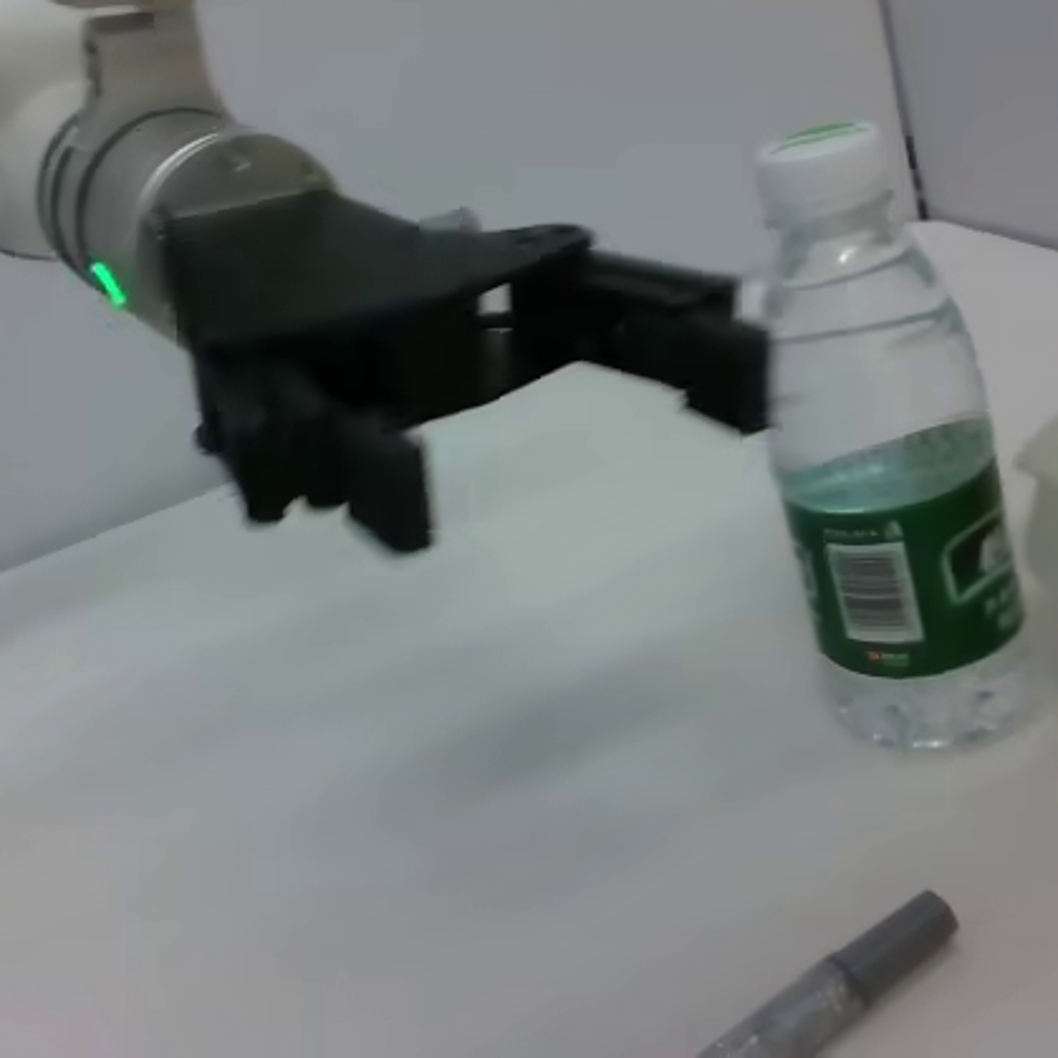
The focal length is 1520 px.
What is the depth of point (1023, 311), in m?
0.723
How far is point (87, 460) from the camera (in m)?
0.839
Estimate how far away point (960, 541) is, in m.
0.414
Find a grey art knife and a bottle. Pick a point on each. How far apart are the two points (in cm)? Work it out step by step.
Grey art knife: pixel (837, 983), depth ≈ 35.7 cm
Bottle: pixel (887, 481), depth ≈ 40.9 cm
Offset in the image plane ≈ 11.9 cm
Depth offset = 40.9 − 35.7 = 5.2 cm
Distance = √(offset in the image plane² + depth offset²) = √(11.9² + 5.2²) = 13.0 cm
